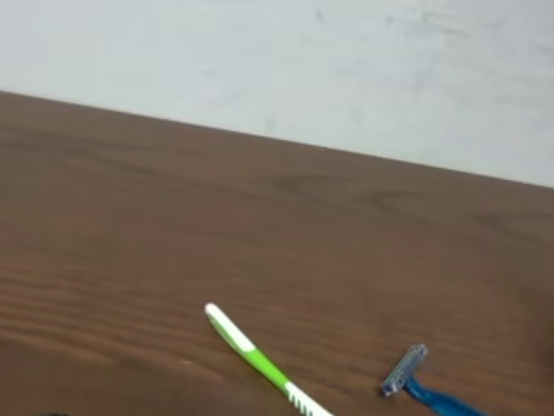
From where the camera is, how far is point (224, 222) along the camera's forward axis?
1.533ft

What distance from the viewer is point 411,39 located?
0.56m

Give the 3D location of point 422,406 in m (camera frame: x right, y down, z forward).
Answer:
(0.084, 0.115, 0.317)

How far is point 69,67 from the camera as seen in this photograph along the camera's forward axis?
24.46 inches

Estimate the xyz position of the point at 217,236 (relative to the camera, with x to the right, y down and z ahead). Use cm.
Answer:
(-4.5, 2.3, 44.8)

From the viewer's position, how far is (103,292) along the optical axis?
37.8cm

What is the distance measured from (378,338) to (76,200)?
0.27 meters

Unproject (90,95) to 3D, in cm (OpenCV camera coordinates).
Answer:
(-19.7, -11.9, 63.3)

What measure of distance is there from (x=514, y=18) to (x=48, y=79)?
48.0 centimetres

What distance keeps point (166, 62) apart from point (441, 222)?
0.32m

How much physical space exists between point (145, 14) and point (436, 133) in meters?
0.32

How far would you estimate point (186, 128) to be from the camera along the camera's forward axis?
0.62 meters

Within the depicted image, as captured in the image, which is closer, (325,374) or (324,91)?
(325,374)

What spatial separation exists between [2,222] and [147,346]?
17.0 centimetres

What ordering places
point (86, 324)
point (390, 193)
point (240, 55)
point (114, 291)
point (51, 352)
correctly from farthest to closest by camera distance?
1. point (240, 55)
2. point (390, 193)
3. point (114, 291)
4. point (86, 324)
5. point (51, 352)

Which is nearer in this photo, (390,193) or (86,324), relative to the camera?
(86,324)

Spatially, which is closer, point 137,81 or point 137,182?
point 137,182

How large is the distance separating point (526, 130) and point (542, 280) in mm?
200

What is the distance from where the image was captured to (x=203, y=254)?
427 millimetres

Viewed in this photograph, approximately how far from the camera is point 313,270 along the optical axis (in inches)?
16.71

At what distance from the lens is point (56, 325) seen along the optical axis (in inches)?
13.63

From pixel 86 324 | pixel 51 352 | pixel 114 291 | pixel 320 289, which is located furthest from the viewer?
pixel 320 289

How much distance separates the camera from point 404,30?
0.55 meters
